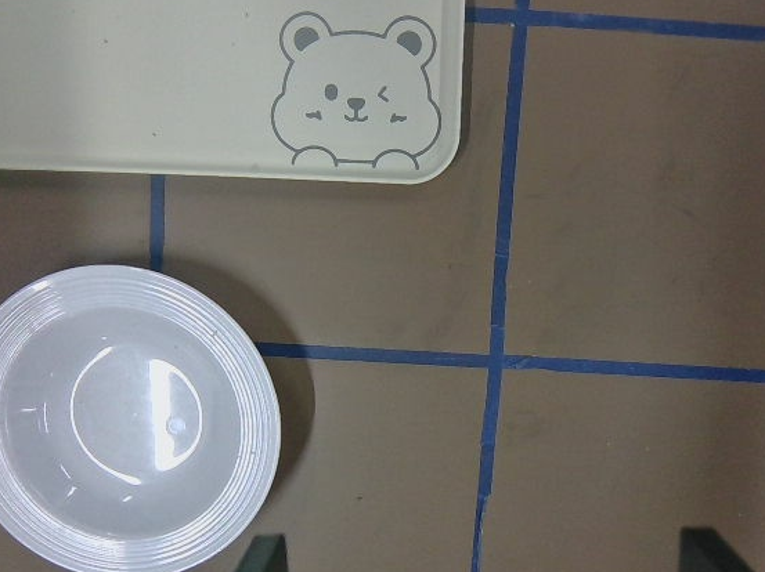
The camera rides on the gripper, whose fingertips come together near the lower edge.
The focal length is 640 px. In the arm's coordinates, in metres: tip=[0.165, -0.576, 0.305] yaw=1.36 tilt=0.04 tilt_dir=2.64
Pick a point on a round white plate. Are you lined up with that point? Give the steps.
Round white plate: pixel (134, 423)
Going straight down, the gripper lands at: (444, 362)
Offset right in the image ≈ -0.226 m
Offset up in the image ≈ -0.038 m
Image right, in the arm's axes = (cos(yaw), sin(yaw)) = (cos(1.36), sin(1.36)) = (0.209, 0.978)
Image up, in the arm's axes = (-sin(yaw), cos(yaw)) = (-0.978, 0.209)
Move = offset right · image right + offset up · image up = -0.226 · (0.209, 0.978) + (-0.038) · (-0.978, 0.209) = (-0.010, -0.229) m
Goal = tip + move = (0.165, -0.576) + (-0.010, -0.229) = (0.155, -0.805) m
Distance to move = √((-0.010)² + (-0.229)²) = 0.229 m
Lined up (within 0.02 m)? 0.229 ≥ 0.02, so no
